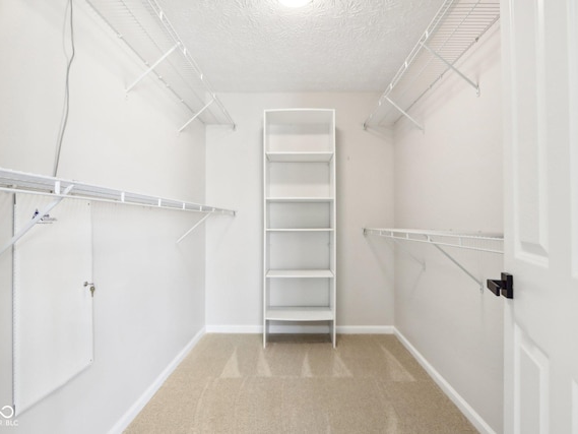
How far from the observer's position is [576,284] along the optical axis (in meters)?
0.52

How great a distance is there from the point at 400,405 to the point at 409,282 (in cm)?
97

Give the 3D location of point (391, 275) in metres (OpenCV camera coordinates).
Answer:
(1.03, 0.59, 2.77)

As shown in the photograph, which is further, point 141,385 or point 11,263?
point 141,385

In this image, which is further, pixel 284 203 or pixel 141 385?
pixel 284 203

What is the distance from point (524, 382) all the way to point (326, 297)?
213 cm

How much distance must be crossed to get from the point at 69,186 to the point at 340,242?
2315 millimetres

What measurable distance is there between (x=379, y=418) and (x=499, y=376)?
2.25ft

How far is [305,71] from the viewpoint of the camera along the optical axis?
2.36 m

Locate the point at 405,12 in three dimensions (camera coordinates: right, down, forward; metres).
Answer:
(0.70, -1.21, 1.65)

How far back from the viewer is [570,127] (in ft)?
1.75

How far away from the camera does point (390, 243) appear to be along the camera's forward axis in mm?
2748

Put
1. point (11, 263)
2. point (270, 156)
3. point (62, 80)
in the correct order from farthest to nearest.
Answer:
1. point (270, 156)
2. point (62, 80)
3. point (11, 263)

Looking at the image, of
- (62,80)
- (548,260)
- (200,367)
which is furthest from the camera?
(200,367)

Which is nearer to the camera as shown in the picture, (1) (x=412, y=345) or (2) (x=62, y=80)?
(2) (x=62, y=80)

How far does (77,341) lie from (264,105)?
93.4 inches

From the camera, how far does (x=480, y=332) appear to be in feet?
4.73

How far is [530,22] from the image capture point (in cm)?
66

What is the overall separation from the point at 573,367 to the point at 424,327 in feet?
5.76

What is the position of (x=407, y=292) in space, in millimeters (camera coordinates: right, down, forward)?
(1044, 658, 2430)

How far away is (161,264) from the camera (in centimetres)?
191

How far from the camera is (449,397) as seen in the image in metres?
1.73

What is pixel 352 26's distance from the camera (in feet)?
5.87
